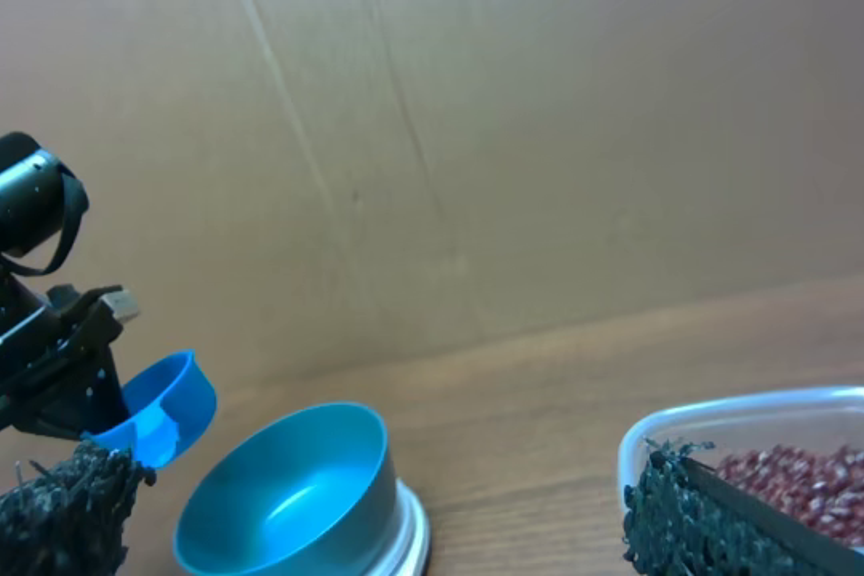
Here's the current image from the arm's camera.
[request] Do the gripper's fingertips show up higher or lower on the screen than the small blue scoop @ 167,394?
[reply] Lower
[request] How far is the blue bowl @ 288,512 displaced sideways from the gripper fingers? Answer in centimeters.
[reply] Left by 8.6 cm
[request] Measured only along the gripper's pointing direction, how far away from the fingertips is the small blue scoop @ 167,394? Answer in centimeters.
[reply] 22.1 cm
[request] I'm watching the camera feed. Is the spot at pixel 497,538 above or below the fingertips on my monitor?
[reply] Below
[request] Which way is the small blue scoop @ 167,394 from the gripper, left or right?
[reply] Left
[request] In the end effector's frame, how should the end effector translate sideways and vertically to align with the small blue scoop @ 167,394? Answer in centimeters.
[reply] Left by 15.5 cm; down by 14.6 cm
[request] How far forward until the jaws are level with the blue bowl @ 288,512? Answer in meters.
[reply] 0.245 m
